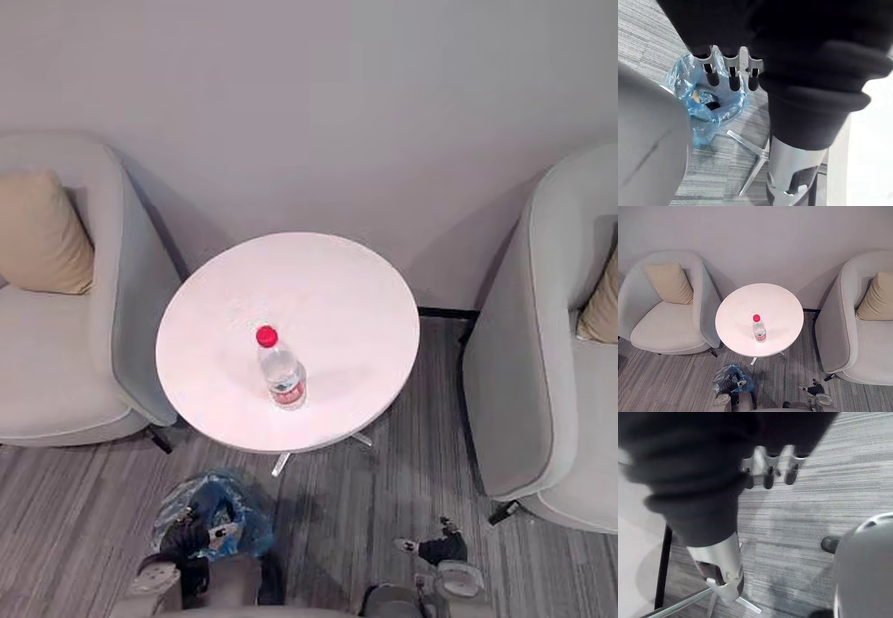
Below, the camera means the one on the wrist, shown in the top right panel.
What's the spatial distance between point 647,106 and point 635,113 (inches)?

0.5 inches.

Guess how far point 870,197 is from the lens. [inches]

5.2 inches.

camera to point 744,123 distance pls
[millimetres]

692 millimetres.

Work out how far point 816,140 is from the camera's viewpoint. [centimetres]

6.5 centimetres.

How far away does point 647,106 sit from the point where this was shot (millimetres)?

119 millimetres.

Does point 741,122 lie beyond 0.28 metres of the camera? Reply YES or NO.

YES.

